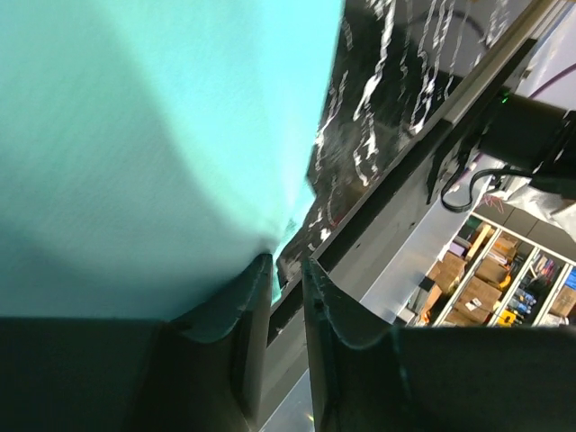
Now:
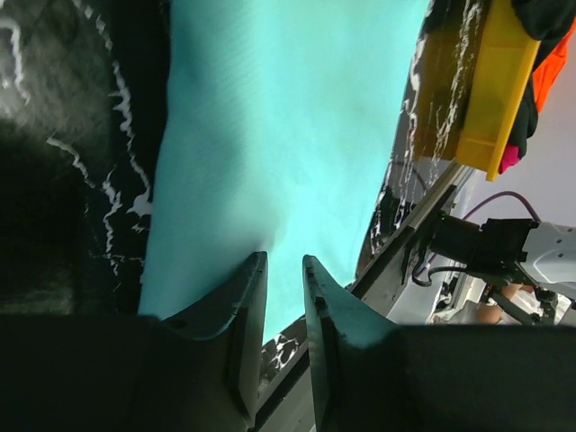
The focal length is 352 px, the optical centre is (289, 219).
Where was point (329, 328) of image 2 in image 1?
on the gripper
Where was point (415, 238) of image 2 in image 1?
[453, 137]
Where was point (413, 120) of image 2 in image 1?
out of view
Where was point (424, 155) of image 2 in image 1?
out of view
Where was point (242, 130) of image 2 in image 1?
out of view
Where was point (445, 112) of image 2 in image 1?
out of view
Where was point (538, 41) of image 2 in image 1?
out of view
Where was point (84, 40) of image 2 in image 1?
out of view
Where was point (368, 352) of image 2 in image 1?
on the gripper
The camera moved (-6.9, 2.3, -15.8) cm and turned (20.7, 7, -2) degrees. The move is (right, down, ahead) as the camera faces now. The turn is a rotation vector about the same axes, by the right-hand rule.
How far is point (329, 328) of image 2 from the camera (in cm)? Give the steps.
Match in image 1: it moves with the camera, so can't triangulate
Depth ≈ 7.6 cm
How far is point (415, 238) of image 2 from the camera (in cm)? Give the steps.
Match in image 1: (453, 137)
Lens distortion: small
Corrected for the turn = (453, 137) rotated by (-20.7, -7, 2) degrees = (401, 272)
Parallax in y = 272 - 238 = 34 px
Pixels from centre = 272 - 219 = 53 px
Depth = (focal length · move down - pixels from centre · move ahead) / parallax = (352 · 2.3 - 53 · (-15.8)) / 34 = (809.6 - (-837.4)) / 34 = 1647 / 34 = 48.4 cm
